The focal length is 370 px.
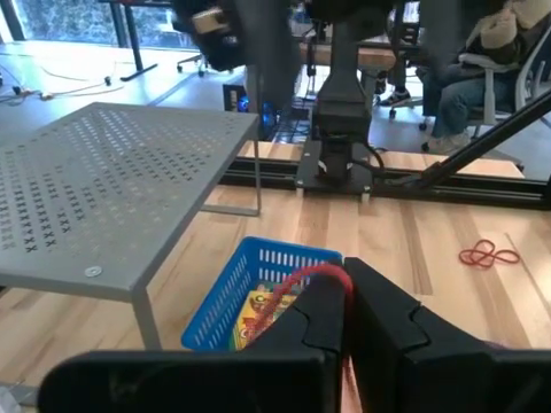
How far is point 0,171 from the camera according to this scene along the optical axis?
36.3 centimetres

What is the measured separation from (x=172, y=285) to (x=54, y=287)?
212 mm

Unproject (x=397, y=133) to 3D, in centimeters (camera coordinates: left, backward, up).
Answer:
(-94.8, -280.6, 56.5)

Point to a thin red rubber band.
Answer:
[335,272]

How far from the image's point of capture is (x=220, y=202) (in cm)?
60.2

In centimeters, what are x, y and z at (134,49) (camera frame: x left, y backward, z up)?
(145.4, -403.3, 163.5)

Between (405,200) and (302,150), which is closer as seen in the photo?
(405,200)

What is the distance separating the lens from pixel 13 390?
34.3cm

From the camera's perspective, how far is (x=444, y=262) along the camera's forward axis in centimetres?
46.9

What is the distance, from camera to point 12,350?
1.246 feet

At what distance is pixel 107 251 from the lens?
260mm

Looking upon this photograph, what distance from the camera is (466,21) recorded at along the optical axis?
14.9 centimetres

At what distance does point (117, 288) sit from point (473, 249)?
0.45 m

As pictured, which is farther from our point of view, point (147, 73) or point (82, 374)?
point (147, 73)

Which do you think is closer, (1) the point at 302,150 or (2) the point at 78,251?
(2) the point at 78,251

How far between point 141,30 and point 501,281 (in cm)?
436.4

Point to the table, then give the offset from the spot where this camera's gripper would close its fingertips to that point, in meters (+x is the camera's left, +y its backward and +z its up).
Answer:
(448, 252), offset (-0.214, -0.376, -0.043)

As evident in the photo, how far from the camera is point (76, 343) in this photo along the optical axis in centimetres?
38.4

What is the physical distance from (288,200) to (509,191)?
37.2 centimetres
